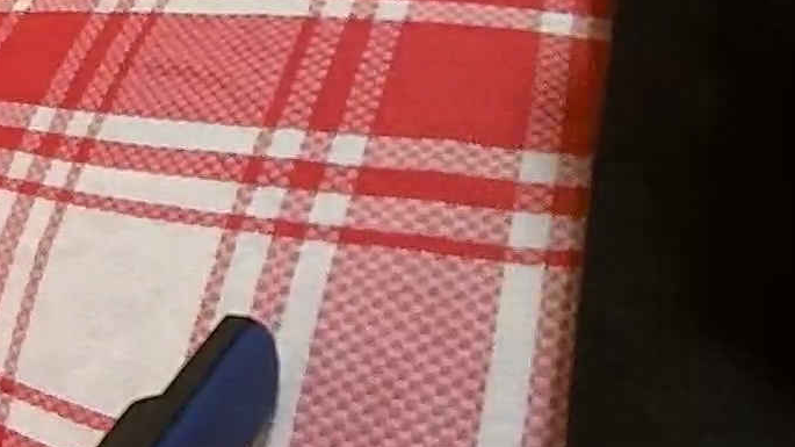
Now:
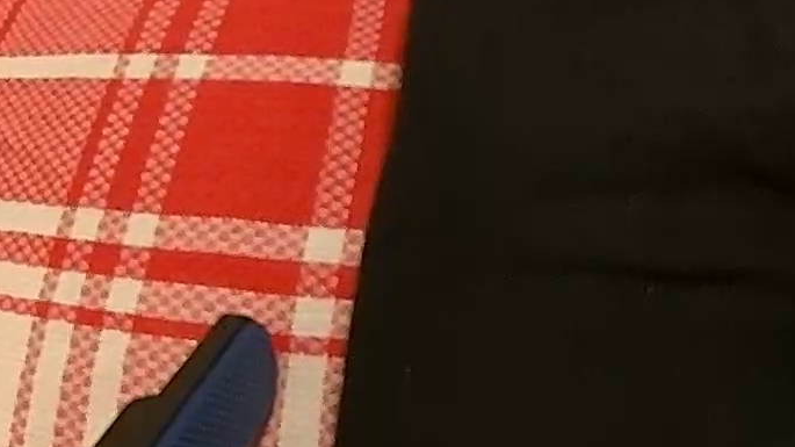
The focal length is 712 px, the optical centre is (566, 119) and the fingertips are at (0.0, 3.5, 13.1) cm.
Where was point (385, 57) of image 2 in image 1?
[583, 12]
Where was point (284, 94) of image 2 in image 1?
[489, 37]
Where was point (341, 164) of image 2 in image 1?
[550, 99]
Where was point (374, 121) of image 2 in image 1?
[578, 64]
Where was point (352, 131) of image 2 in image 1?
[557, 72]
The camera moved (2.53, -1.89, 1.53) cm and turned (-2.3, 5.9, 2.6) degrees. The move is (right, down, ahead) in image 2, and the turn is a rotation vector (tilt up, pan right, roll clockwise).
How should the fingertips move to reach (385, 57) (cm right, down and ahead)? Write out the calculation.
In image 1: (583, 12)
Lens distortion: small
Corrected for the turn = (583, 12) rotated by (2.3, -5.9, -2.6) degrees = (504, -17)
Disparity in x = 504 − 385 = 119 px
Pixels from centre = 504 − 566 = -62 px
Depth = (focal length × move right − pixels from centre × move ahead) ÷ disparity = (712 × 2.53 − (-62) × 1.53) ÷ 119 = (1801.36 − (-94.86)) ÷ 119 = 1896.22 ÷ 119 = 15.9 cm
Right of the camera = (x − centre x) × depth ÷ focal length = (385 − 566) × 15.9 ÷ 712 = -4.0 cm
Down from the camera = (y − centre y) × depth ÷ focal length = (57 − 119) × 15.9 ÷ 712 = -1.4 cm
Offset = (right, down, depth) − fingertips = (-4.0, -1.4, 15.9) − (0.0, 3.5, 13.1) = (-4.0, -4.9, 2.8) cm
Would the fingertips close on that exact spot? no
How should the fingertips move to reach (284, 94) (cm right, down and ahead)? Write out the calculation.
In image 1: (489, 37)
Lens distortion: too large to triangulate
Depth ≈ 14.6 cm
Right of the camera ≈ -6.1 cm
Down from the camera ≈ -0.5 cm
Offset = (right, down, depth) − fingertips = (-6.1, -0.5, 14.6) − (0.0, 3.5, 13.1) = (-6.1, -4.0, 1.5) cm
Would the fingertips close on that exact spot? no
